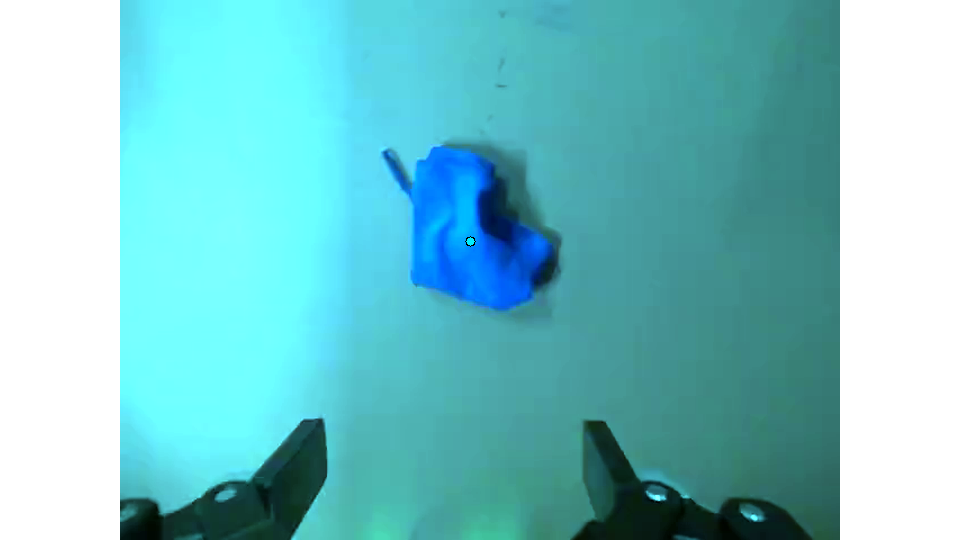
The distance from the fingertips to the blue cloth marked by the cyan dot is 0.241 meters.
